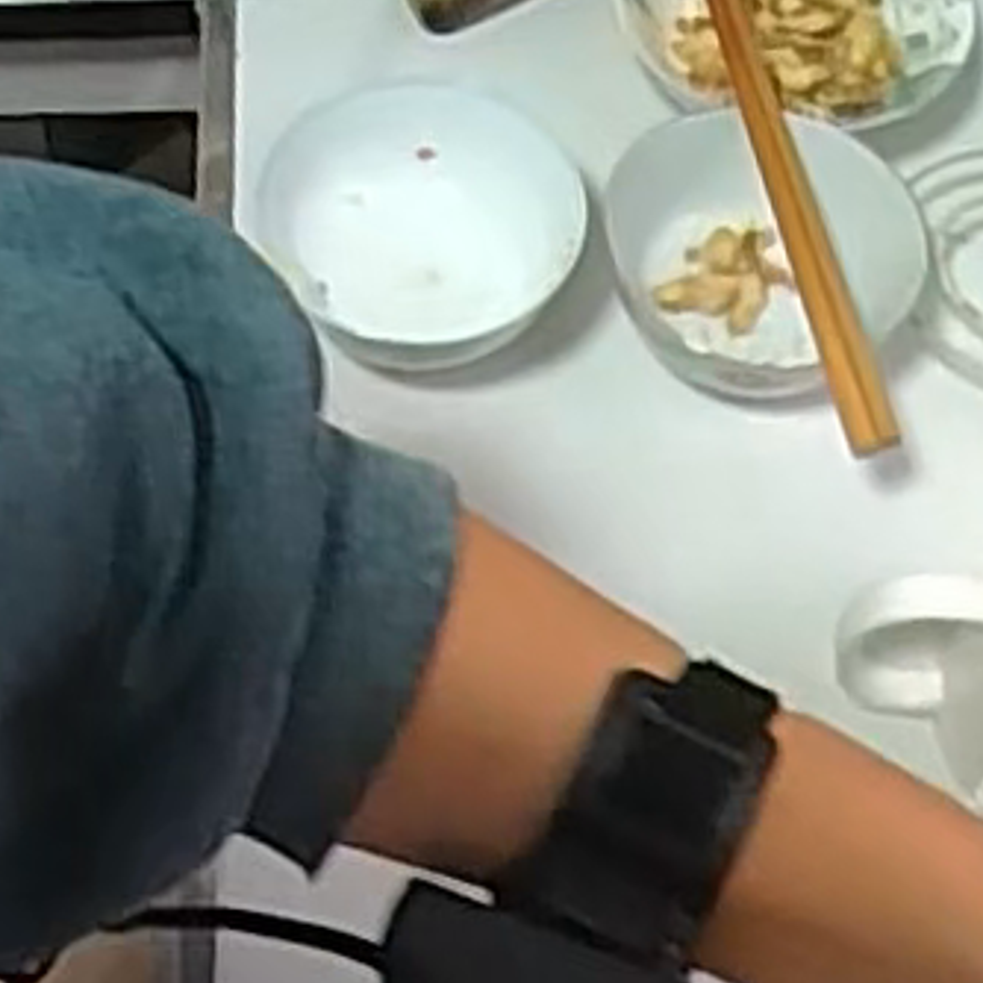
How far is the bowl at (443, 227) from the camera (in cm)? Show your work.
Opposite edges: (256, 222), (589, 222)
Real size ≈ 12.0 cm
Size in the image = 589 - 256 = 333 px
Focal length ≈ 1890 px
Distance from the camera = focal length * real size / size in the image = 1890 * 12.0 / 333 = 68.1 cm
